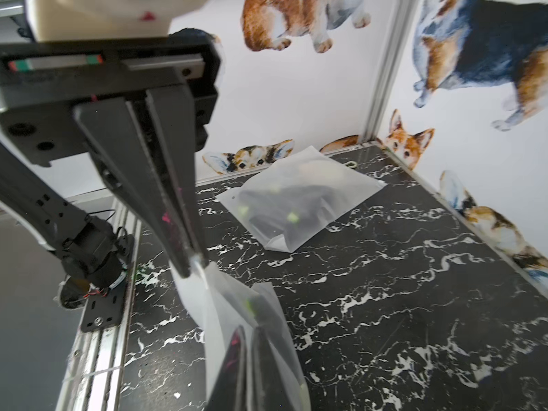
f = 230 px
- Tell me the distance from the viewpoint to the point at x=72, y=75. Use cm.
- around 8.3 centimeters
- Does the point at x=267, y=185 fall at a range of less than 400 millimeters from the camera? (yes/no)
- no
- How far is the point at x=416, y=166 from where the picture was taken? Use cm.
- around 66.6 centimeters
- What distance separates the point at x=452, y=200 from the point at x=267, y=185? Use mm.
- around 436 millimeters
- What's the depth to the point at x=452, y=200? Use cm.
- around 58.6 centimeters
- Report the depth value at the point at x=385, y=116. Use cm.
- around 73.2 centimeters
